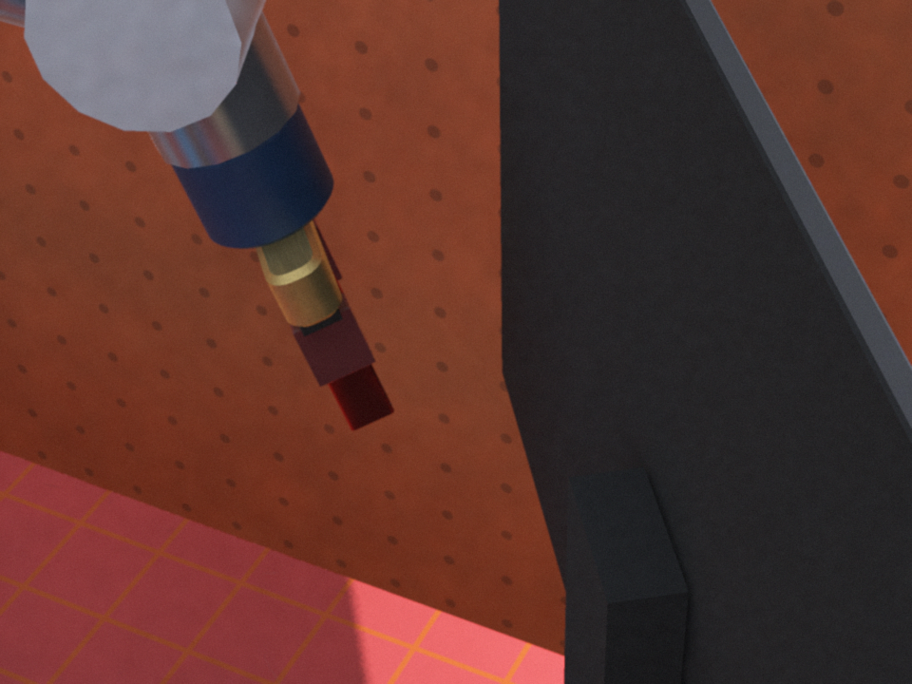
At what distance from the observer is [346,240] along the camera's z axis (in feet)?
3.52

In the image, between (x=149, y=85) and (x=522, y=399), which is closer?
(x=149, y=85)

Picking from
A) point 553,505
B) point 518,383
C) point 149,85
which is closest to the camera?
point 149,85

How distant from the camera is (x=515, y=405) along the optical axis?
886 mm

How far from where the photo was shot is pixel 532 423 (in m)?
0.84

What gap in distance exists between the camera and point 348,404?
84.7 centimetres

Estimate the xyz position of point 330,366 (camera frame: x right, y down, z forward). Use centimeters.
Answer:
(-5.6, 1.1, 82.0)

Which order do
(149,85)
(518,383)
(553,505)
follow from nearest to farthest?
(149,85), (553,505), (518,383)

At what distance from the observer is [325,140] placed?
3.390 feet

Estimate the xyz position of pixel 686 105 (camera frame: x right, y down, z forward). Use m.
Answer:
(0.062, -0.063, 0.497)

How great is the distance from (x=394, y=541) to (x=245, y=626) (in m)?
0.31

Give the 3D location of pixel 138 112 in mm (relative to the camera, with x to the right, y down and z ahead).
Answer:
(-126, -91, 739)

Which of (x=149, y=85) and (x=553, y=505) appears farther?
(x=553, y=505)

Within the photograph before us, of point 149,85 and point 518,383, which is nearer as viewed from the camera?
point 149,85

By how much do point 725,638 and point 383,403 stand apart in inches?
13.61

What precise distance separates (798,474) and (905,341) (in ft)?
1.70

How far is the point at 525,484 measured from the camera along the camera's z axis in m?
1.13

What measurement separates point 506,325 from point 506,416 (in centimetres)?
22.6

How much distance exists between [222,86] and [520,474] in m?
0.46

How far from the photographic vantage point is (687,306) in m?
0.52

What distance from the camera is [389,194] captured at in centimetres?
103.6

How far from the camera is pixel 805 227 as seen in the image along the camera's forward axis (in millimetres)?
412

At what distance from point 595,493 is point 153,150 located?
579 mm
